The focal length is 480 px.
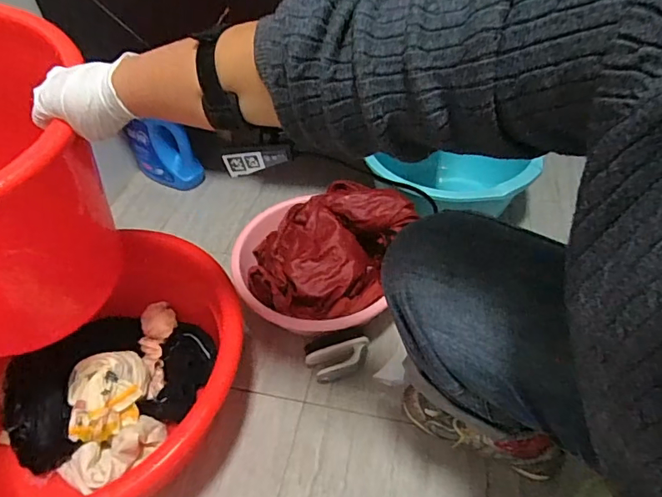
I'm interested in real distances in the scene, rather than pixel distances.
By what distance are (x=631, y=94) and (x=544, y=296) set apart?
0.761 ft

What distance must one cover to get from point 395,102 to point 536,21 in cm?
9.2

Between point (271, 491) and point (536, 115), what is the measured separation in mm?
630

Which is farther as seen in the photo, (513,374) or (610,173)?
(513,374)

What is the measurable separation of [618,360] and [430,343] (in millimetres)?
227

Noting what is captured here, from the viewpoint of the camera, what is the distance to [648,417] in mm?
225

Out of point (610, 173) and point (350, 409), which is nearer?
point (610, 173)

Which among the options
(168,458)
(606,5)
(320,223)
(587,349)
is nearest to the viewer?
(606,5)

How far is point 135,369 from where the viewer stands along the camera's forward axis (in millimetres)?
732

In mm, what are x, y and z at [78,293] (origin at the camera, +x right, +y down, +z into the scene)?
(-383, 69, 725)

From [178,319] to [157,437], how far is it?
22.2 centimetres

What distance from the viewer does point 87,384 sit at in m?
0.698

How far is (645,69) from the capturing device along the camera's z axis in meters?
0.209

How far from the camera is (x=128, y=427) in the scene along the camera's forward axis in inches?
27.58

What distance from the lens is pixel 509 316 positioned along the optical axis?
41.7 cm

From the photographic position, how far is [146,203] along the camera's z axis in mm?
1094

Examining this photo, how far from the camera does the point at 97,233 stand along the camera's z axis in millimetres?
731

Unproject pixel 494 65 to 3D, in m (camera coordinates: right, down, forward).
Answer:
(0.090, -0.101, 0.264)

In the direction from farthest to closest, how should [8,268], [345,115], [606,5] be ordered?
1. [8,268]
2. [345,115]
3. [606,5]

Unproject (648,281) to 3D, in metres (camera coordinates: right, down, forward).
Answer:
(0.145, 0.015, 0.219)

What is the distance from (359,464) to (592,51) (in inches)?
25.14

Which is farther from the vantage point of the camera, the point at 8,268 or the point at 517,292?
the point at 8,268

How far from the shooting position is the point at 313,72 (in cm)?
32.4
